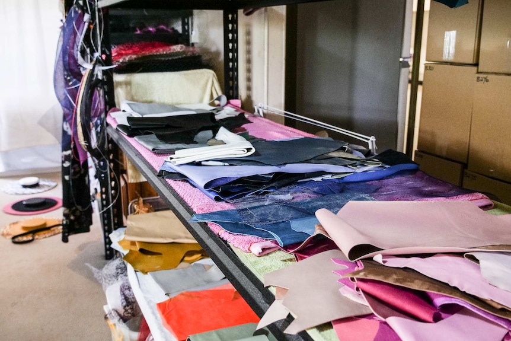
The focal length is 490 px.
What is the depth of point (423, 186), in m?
1.080
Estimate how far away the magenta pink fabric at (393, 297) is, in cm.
57.7
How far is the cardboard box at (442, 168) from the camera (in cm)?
205.3
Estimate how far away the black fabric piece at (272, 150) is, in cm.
130.8
